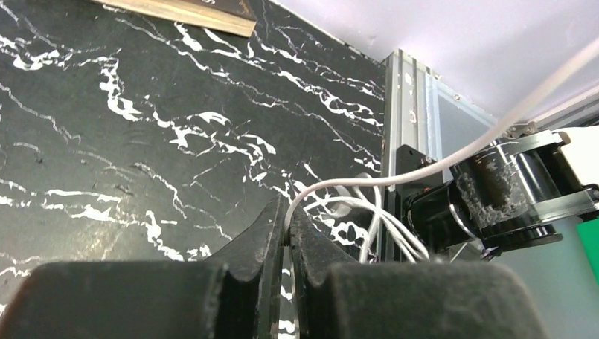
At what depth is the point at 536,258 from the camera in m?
0.453

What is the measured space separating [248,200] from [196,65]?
0.475 feet

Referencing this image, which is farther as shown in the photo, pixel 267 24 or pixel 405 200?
pixel 267 24

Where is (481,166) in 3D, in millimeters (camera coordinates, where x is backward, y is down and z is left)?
(-264, -2, -148)

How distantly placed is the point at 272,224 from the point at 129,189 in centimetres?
16.7

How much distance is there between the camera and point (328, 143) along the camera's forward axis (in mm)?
353

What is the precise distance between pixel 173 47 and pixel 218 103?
72mm

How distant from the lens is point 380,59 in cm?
52.5

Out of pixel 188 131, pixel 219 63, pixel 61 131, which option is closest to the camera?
pixel 61 131

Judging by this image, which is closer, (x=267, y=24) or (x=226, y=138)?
(x=226, y=138)

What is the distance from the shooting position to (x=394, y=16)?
45.9 cm

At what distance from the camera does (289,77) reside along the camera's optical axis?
36.9 cm

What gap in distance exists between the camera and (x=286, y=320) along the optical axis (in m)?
0.247

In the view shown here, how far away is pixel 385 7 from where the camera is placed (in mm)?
448

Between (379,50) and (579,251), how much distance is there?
1.484 feet

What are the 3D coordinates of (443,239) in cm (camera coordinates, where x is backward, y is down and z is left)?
(-32.4, 7.0, -14.3)

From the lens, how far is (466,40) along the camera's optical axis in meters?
0.474

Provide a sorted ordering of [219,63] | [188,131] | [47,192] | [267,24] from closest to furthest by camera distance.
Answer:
[47,192] → [188,131] → [219,63] → [267,24]

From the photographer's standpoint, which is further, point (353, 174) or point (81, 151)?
point (353, 174)

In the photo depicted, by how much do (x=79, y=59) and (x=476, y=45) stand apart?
504mm

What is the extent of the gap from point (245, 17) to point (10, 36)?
0.206 m

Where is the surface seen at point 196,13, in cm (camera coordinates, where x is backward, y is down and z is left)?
(-32.3, -15.9, 10.5)

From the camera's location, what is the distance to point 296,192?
30.4 centimetres
